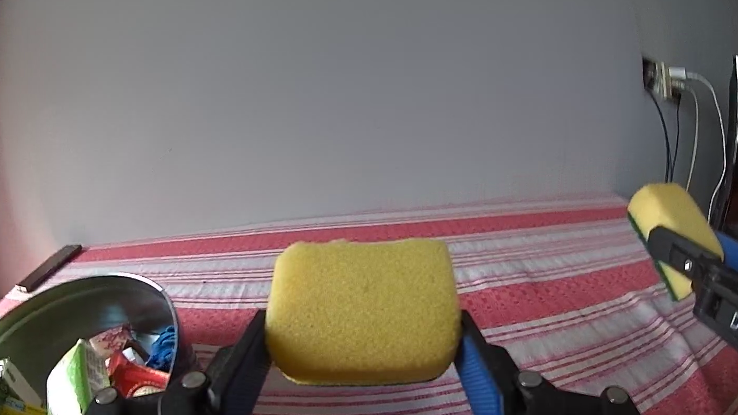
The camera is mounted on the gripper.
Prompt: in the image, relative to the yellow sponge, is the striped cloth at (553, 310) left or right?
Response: right

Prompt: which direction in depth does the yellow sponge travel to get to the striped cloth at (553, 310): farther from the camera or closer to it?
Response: farther

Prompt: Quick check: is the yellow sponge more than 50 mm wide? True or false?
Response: true

